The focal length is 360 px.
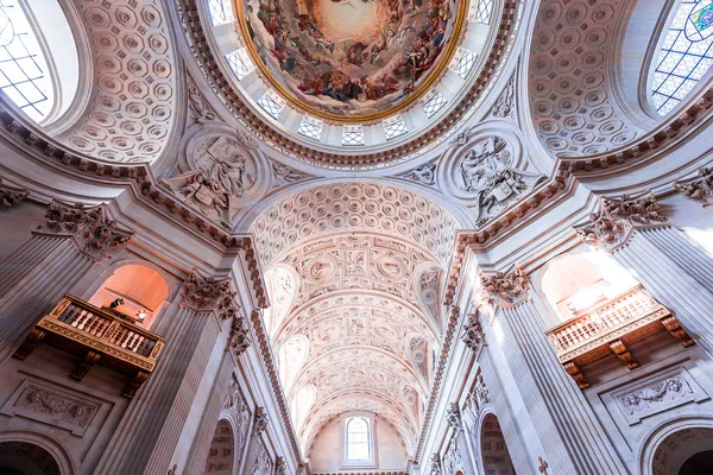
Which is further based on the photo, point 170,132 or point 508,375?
point 170,132

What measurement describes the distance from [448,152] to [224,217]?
31.9 feet

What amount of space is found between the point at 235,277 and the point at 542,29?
13.9 metres

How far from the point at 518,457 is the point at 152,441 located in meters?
8.36

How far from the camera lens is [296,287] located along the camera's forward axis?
18438 millimetres

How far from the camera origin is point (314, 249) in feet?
58.3

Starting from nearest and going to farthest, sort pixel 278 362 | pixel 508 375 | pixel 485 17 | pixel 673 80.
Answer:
pixel 508 375 < pixel 673 80 < pixel 485 17 < pixel 278 362

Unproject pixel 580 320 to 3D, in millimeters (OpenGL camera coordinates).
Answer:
(5262, -1940, -8430)

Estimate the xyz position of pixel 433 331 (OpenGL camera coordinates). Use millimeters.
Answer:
(3761, -4636, -17609)

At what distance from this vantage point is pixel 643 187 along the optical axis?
975cm

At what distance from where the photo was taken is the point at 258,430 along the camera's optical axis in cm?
1452

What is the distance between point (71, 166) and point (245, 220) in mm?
5380

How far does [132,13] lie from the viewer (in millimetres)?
12219

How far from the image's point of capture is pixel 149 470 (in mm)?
6965

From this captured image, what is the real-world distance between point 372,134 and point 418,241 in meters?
6.72

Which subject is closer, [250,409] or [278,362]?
[250,409]

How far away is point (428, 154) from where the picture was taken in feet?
52.7

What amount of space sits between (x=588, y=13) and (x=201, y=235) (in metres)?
15.5

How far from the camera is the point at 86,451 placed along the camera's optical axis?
6.91 meters

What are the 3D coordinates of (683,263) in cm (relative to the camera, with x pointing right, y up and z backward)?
(726, -57, -796)

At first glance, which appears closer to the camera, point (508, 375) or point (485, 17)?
point (508, 375)

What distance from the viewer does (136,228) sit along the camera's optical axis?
10312mm

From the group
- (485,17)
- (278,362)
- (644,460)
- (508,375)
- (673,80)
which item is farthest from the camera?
(278,362)
